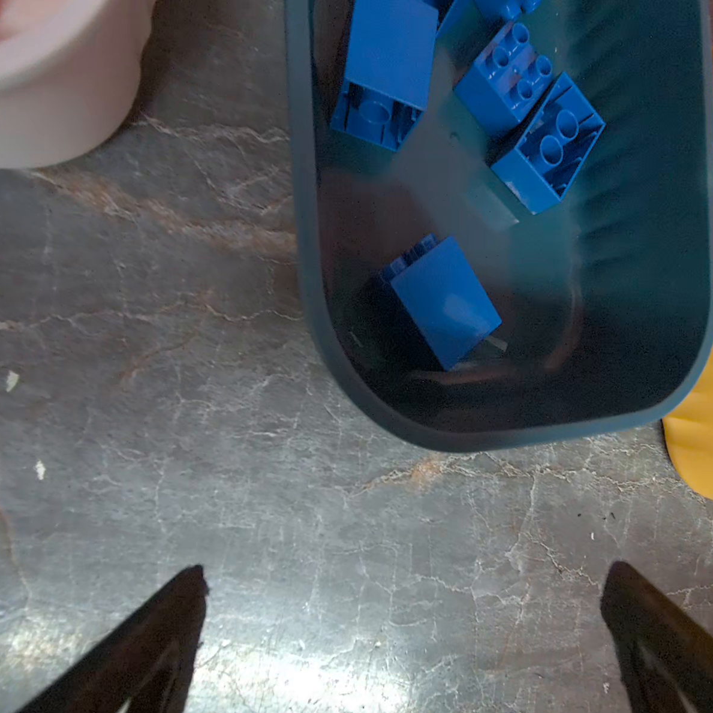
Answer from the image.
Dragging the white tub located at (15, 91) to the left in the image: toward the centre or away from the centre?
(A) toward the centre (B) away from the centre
(B) away from the centre
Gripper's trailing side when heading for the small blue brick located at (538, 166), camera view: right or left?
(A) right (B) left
(B) left
